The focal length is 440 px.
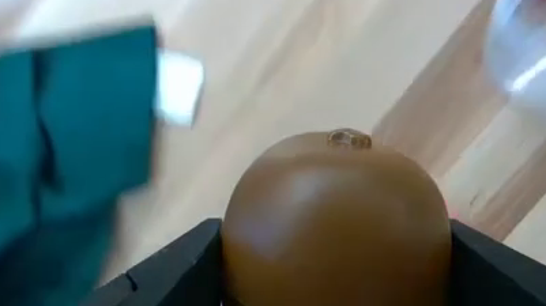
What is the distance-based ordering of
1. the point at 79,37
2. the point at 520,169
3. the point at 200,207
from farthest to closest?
the point at 79,37
the point at 200,207
the point at 520,169

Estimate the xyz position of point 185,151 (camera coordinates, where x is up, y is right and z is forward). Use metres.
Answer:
(0.001, -0.051, 0.265)

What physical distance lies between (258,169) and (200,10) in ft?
0.639

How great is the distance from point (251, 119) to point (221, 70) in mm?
35

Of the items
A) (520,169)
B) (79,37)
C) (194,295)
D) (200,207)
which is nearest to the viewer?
(194,295)

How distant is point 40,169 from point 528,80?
11.13 inches

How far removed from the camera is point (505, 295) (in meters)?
0.074

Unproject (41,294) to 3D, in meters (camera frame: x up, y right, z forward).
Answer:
(-0.087, -0.141, 0.273)

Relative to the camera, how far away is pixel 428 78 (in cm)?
23.1

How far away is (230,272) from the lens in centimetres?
9.2

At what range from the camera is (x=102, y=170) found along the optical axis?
0.875 ft

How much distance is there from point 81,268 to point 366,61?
20.9 centimetres

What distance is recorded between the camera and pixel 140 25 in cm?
27.5

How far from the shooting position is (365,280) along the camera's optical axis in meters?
0.084

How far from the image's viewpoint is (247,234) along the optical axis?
89 mm

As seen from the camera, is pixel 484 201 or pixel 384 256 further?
pixel 484 201

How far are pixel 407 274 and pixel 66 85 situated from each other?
0.254 meters

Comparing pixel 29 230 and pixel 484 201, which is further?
pixel 29 230

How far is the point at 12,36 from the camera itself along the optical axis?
29.9cm

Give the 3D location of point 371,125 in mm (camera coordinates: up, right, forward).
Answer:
(15, 53, 238)

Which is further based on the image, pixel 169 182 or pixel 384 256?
pixel 169 182

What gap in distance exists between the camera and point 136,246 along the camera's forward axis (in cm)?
27.0

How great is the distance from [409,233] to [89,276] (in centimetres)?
23.8
